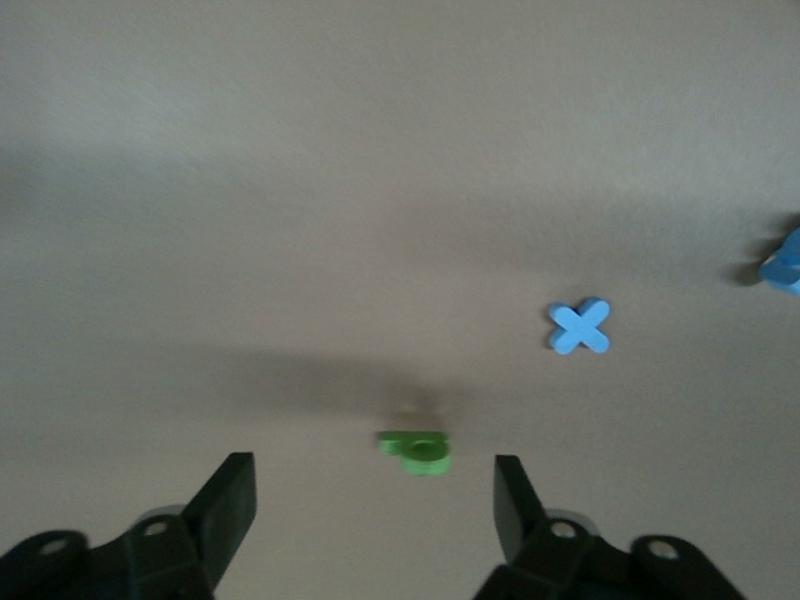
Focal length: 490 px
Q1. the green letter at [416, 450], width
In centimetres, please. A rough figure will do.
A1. Just about 2 cm.

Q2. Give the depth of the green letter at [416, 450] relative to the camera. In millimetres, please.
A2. Approximately 224 mm.

